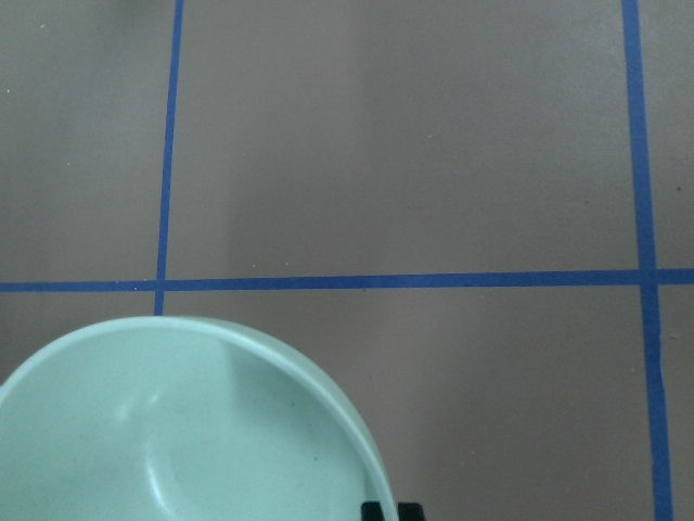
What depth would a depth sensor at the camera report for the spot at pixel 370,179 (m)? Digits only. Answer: 0.405
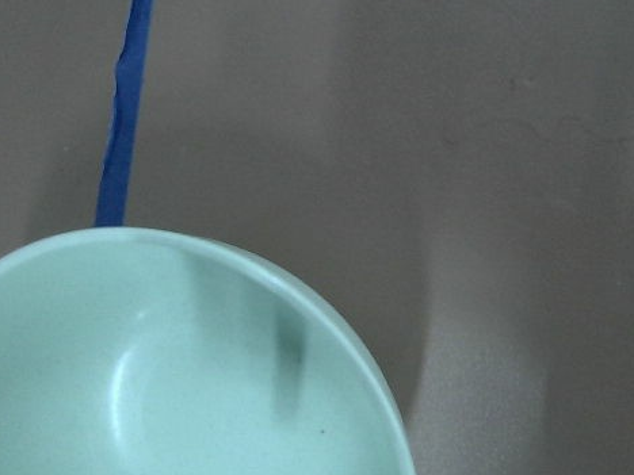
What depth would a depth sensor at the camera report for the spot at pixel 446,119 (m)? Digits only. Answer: 0.182
